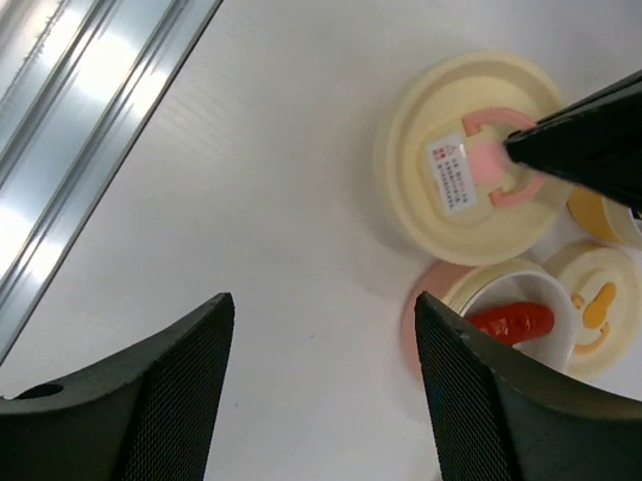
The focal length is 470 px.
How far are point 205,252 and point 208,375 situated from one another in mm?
168

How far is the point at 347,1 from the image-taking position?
0.921ft

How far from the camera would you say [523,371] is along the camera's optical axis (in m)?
0.087

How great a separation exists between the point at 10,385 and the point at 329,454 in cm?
21.1

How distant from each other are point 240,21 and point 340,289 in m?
0.176

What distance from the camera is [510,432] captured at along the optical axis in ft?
0.243

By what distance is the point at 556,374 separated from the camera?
0.086 meters

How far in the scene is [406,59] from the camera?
0.984ft

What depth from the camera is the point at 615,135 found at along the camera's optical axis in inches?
7.82

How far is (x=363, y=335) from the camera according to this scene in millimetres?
329

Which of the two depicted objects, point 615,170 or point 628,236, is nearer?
point 615,170

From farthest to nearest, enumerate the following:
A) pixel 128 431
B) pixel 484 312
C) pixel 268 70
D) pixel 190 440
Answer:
pixel 484 312 > pixel 268 70 > pixel 190 440 > pixel 128 431

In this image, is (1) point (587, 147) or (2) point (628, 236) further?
(2) point (628, 236)

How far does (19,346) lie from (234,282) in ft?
0.403

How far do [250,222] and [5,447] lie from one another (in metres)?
0.242

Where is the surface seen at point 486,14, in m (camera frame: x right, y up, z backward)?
(0.113, 0.154, -0.312)

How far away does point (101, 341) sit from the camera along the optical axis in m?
0.274

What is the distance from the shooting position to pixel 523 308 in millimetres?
320

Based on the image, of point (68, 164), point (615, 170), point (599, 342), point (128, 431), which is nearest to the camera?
point (128, 431)

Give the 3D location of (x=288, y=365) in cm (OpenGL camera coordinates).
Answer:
(-2.2, -8.4, -31.5)

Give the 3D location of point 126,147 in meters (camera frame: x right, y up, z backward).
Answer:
(-0.107, 0.051, -0.258)

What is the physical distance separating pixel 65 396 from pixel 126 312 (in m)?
0.217

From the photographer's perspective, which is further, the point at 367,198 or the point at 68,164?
the point at 367,198
